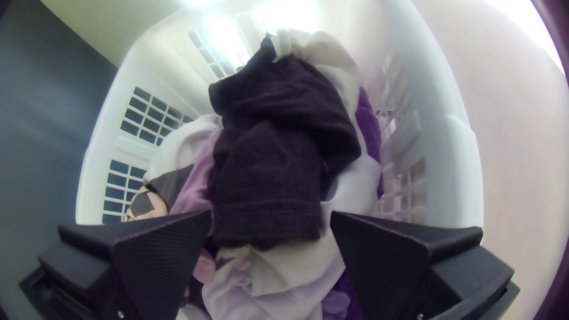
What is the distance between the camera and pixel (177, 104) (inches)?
14 in.
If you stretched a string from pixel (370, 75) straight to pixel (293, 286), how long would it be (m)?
0.27 m.
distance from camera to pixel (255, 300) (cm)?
16 cm.
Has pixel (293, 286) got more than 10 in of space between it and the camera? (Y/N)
N.
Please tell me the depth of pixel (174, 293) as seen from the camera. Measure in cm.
7 cm.
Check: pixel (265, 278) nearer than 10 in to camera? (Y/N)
Y.
